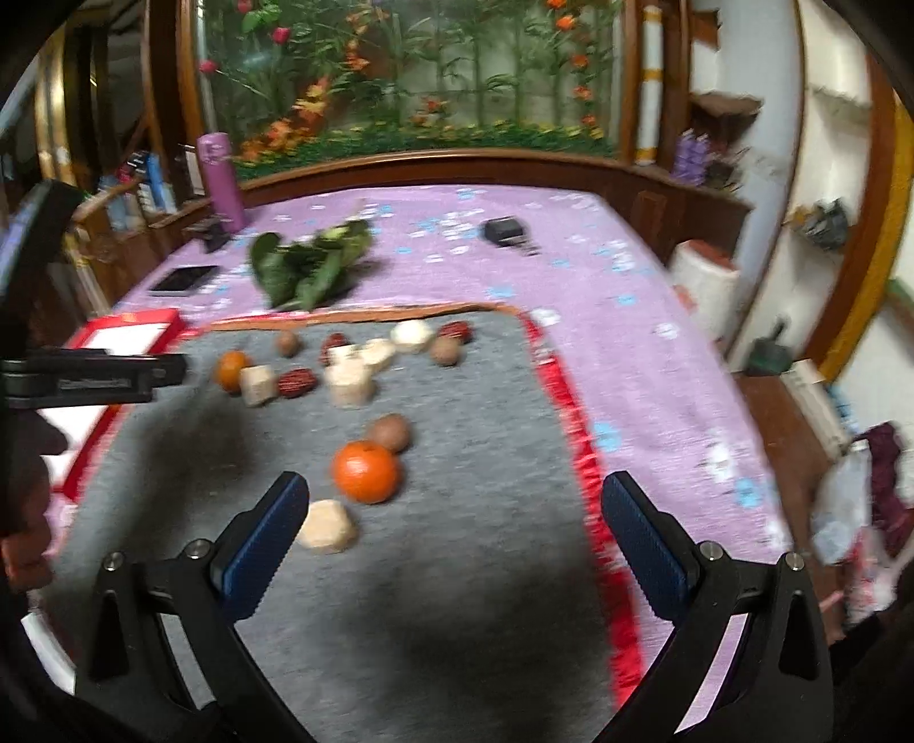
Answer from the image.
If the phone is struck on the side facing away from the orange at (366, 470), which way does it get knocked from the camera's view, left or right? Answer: right
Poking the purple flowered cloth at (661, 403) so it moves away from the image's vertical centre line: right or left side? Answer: left
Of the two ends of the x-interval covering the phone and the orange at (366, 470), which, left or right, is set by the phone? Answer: left
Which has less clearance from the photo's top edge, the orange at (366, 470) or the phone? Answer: the phone
